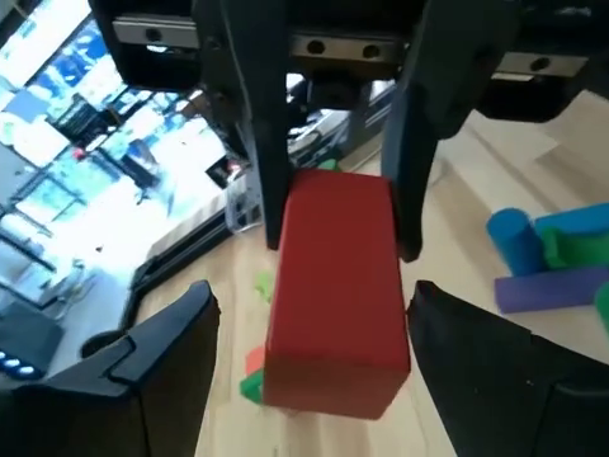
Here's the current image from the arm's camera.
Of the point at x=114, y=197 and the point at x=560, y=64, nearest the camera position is the point at x=560, y=64.
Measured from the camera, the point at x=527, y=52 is 15.1 cm away.
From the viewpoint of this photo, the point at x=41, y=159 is 385.2 cm away.
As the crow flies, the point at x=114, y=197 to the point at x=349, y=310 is 452.2 cm.
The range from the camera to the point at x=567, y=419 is 5.8 cm.
